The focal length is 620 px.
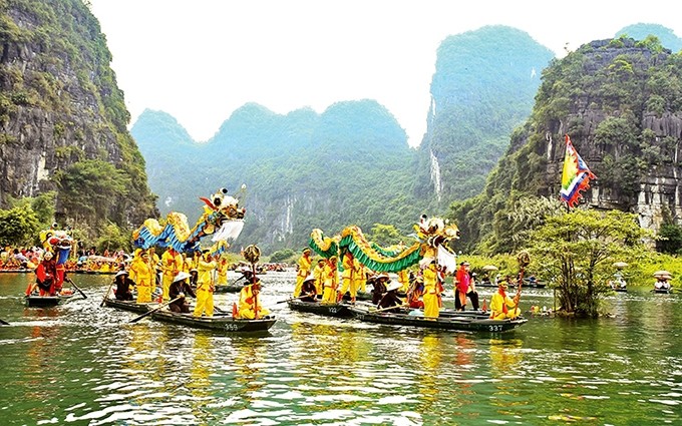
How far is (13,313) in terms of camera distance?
15.9m

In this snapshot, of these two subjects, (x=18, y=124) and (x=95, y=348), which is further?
(x=18, y=124)

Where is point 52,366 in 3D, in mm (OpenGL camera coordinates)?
(-4353, -2317, -9375)

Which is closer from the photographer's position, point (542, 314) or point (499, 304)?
point (499, 304)

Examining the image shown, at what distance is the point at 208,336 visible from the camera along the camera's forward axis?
12.7m

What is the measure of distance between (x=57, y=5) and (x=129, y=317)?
197 ft

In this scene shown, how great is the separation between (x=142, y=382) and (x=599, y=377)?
6.69 m

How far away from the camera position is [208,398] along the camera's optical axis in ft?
25.2

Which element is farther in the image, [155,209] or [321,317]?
[155,209]

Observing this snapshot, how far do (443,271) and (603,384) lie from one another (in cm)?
592

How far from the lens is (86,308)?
17.8 metres

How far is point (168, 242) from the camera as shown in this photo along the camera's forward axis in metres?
17.3

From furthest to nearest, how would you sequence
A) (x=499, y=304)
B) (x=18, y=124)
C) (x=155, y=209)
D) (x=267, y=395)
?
(x=155, y=209), (x=18, y=124), (x=499, y=304), (x=267, y=395)

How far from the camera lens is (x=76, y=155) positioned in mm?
55969

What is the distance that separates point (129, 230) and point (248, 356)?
52.4 metres

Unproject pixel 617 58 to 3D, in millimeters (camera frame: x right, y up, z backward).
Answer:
(26226, 14660, -58938)

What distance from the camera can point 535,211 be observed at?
5022 cm

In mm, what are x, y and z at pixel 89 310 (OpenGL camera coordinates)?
(-7024, -2720, -17359)

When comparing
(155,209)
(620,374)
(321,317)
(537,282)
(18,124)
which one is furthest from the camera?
(155,209)

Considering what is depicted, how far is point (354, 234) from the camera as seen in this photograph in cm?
1866

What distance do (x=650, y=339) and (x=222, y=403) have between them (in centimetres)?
1055

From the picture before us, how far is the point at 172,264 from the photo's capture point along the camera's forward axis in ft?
57.7

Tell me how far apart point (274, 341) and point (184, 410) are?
17.6ft
